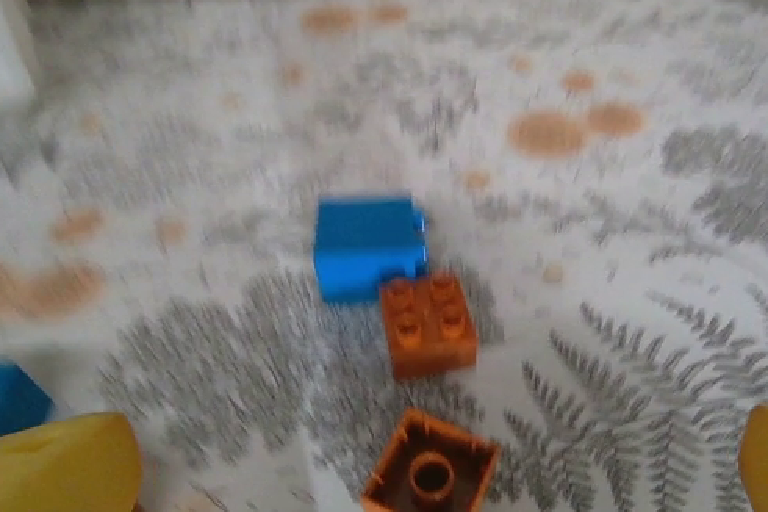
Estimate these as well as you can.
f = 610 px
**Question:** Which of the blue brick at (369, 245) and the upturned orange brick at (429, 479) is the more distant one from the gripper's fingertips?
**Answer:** the blue brick

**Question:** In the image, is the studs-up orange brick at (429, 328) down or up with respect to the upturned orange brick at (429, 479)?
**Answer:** up

